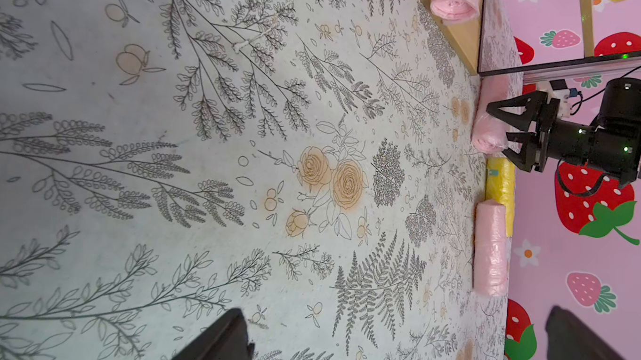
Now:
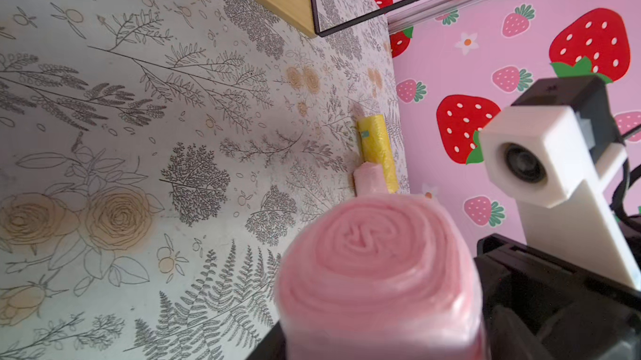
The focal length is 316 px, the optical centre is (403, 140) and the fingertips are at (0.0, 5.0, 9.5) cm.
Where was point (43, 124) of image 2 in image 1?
[331, 102]
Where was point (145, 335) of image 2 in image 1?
[340, 281]
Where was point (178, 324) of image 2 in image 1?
[357, 282]
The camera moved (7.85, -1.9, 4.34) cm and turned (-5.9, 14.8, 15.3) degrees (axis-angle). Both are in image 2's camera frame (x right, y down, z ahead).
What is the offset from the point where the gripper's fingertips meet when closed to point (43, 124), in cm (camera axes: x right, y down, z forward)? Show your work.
Match in image 1: (331, 102)
Lens distortion: small
Without the rotation = (331, 102) rotated by (5.9, -14.8, -15.3) degrees = (223, 98)
Parallax in x = 223 - 43 = 180 px
Pixels from centre = 223 - 403 = -180 px
Depth = (focal length × move right - pixels from centre × move ahead) / parallax = (316 × 7.85 - (-180) × 4.34) / 180 = (2480.6 - (-781.2)) / 180 = 3261.8 / 180 = 18.1 cm
Right of the camera = (x - centre x) × depth / focal length = (43 - 403) × 18.1 / 316 = -20.6 cm
Down from the camera = (y - centre y) × depth / focal length = (124 - 140) × 18.1 / 316 = -0.9 cm
Offset = (right, down, depth) - fingertips = (-20.6, -0.9, 18.1) - (0.0, 5.0, 9.5) = (-20.6, -5.9, 8.6) cm
Would the fingertips close on that exact spot? no
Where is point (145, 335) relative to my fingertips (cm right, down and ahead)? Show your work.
Match in image 1: (340, 281)
Lens distortion: small
Without the rotation = (340, 281) rotated by (5.9, -14.8, -15.3) degrees = (292, 275)
Parallax in x = 292 - 145 = 147 px
Pixels from centre = 292 - 403 = -111 px
Depth = (focal length × move right - pixels from centre × move ahead) / parallax = (316 × 7.85 - (-111) × 4.34) / 147 = (2480.6 - (-481.74)) / 147 = 2962.34 / 147 = 20.2 cm
Right of the camera ≈ -16.5 cm
Down from the camera ≈ 11.7 cm
Offset = (right, down, depth) - fingertips = (-16.5, 11.7, 20.2) - (0.0, 5.0, 9.5) = (-16.5, 6.7, 10.7) cm
Would the fingertips close on that exact spot? no
